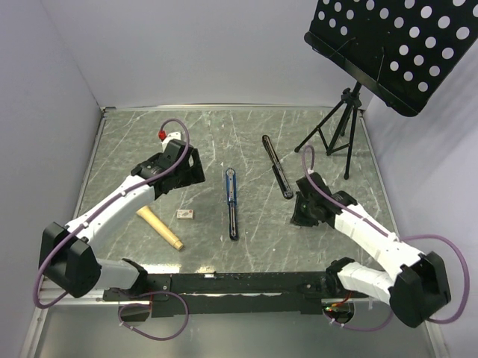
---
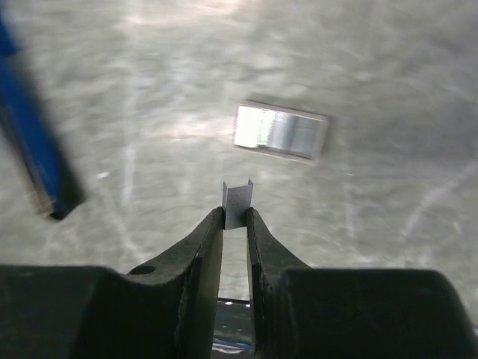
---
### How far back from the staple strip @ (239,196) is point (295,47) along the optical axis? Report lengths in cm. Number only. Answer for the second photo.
2.6

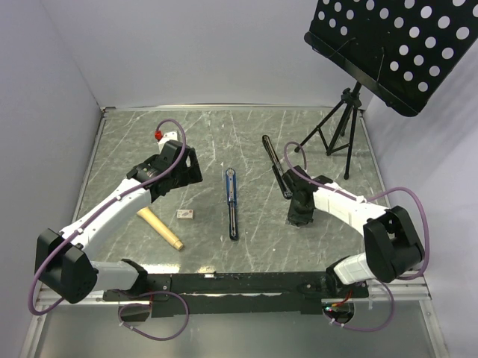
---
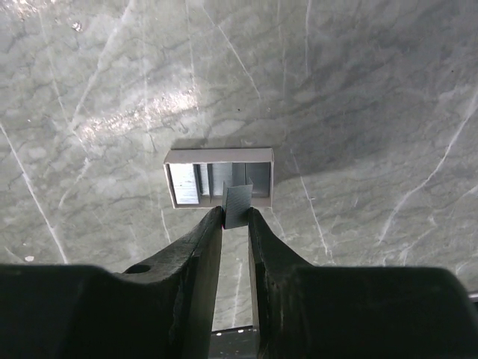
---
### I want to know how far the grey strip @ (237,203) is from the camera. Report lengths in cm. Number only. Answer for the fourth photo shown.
14.3

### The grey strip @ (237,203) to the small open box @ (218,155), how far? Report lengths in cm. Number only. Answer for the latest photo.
2.6

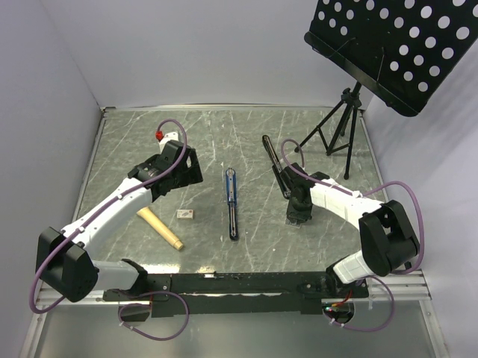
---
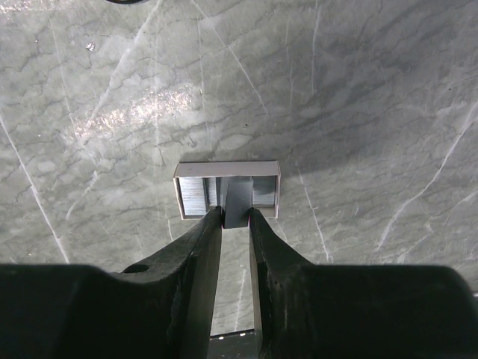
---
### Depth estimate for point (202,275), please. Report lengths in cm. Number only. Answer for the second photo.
7.8

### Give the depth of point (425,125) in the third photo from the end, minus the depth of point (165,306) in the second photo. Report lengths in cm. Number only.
9.5

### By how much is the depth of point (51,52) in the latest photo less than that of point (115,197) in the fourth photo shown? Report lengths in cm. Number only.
5.0

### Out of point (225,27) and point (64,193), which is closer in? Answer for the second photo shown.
point (225,27)

